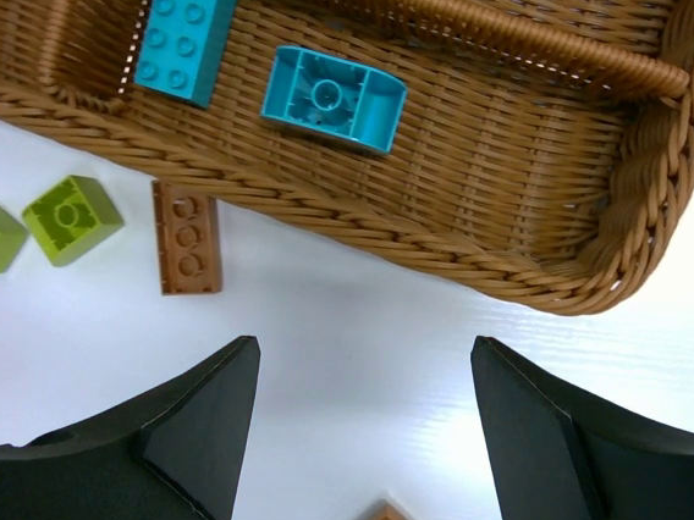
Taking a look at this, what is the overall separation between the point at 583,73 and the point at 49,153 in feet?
0.945

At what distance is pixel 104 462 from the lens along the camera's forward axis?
0.208 ft

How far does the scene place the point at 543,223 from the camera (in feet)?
0.792

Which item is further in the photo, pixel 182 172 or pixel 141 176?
pixel 141 176

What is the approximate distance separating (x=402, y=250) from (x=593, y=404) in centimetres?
11.9

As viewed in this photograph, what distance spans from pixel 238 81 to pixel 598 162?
0.190 metres

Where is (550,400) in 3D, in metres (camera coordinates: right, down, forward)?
(0.039, 0.027, 0.090)

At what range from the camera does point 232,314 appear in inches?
10.91

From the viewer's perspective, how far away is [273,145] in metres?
0.262

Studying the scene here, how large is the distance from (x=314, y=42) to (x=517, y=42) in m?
0.105

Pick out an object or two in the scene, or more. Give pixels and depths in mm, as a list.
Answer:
- flat brown lego (187,234): 272 mm

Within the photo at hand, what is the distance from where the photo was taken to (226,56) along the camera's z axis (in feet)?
0.858

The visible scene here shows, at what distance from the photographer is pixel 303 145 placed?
26.1 centimetres

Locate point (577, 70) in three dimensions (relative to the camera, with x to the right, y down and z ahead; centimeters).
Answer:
(10.2, -8.4, 20.9)

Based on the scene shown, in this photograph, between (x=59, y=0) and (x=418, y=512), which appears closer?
(x=59, y=0)

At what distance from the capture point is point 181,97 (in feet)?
0.805

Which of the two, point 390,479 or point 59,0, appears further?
point 390,479

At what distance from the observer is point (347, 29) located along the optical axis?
25.0 cm
